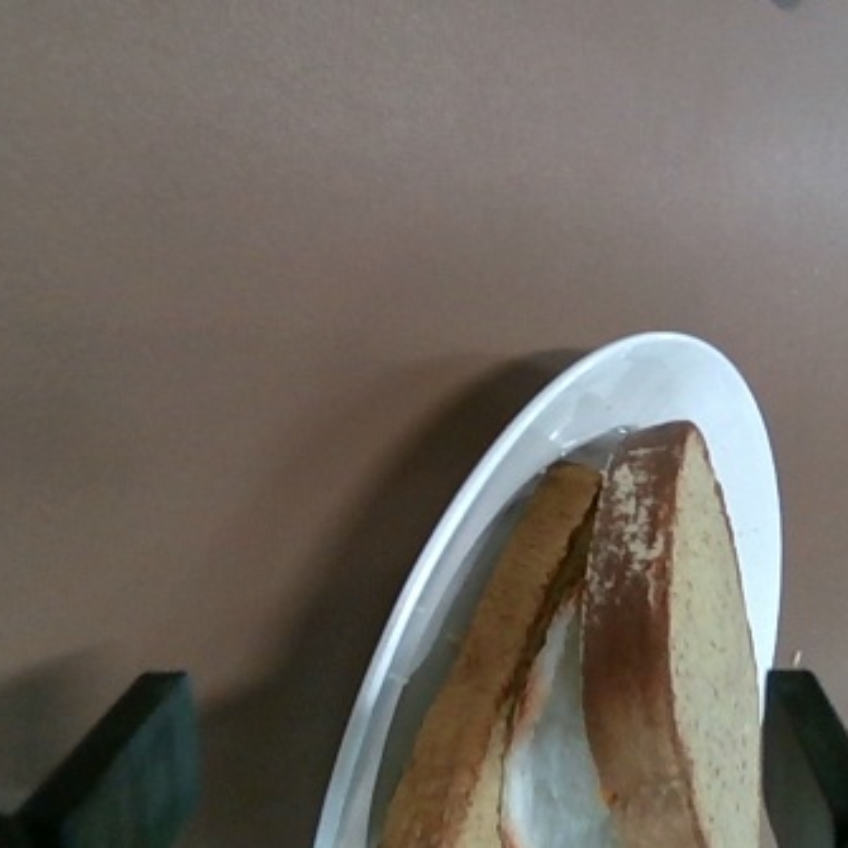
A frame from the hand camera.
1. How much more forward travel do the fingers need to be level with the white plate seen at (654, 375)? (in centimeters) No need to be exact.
10 centimeters
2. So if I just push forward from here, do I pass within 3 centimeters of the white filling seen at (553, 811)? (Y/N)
N
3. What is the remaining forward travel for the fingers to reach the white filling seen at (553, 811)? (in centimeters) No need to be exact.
5 centimeters
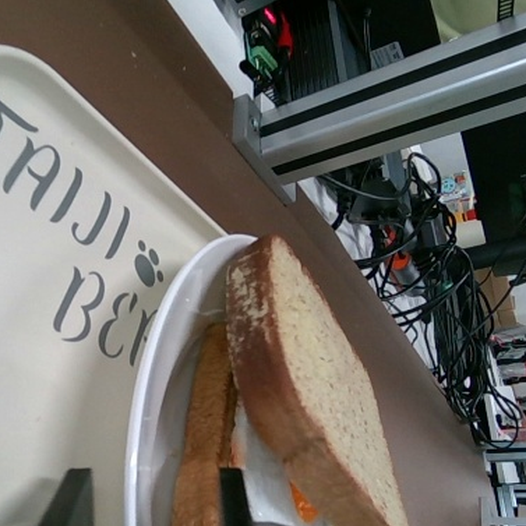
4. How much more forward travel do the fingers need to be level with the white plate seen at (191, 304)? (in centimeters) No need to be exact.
4 centimeters
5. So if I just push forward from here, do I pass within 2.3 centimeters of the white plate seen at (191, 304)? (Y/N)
N
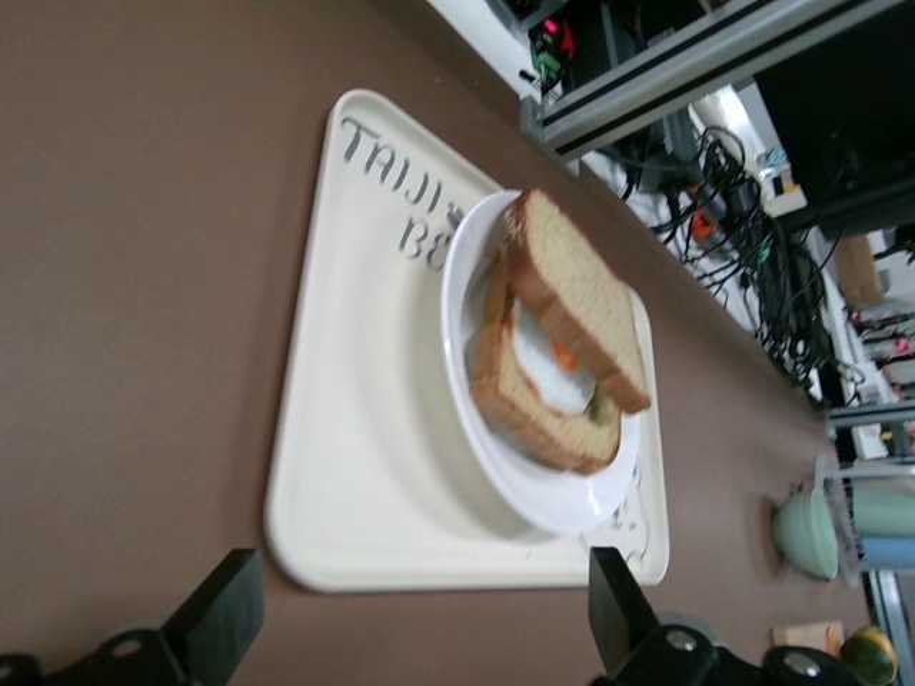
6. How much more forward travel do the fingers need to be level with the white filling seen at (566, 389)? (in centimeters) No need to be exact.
19 centimeters
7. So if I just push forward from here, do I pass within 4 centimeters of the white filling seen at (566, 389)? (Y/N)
N
